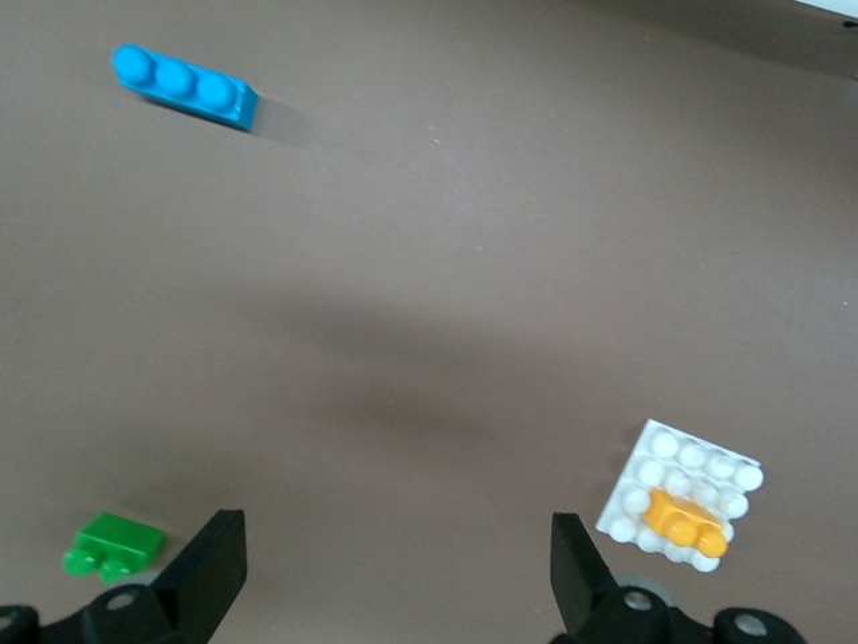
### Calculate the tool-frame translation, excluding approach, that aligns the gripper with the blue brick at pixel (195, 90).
You'd move 0.178 metres left and 0.227 metres up.

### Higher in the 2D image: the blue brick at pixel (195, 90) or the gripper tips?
In the 2D image, the blue brick at pixel (195, 90) appears higher than the gripper tips.

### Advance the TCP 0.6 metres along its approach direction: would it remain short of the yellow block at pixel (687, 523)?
no

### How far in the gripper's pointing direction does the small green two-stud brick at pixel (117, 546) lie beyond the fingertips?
0.293 metres in the pointing direction.

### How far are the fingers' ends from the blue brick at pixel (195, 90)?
Close to 0.391 metres.

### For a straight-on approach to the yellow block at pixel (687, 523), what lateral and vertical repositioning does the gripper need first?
Adjust 0.251 metres right and 0.153 metres down.

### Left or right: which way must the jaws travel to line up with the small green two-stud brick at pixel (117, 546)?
Looks like left.

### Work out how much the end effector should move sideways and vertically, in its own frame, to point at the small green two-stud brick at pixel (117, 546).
Go 0.279 metres left and 0.164 metres down.

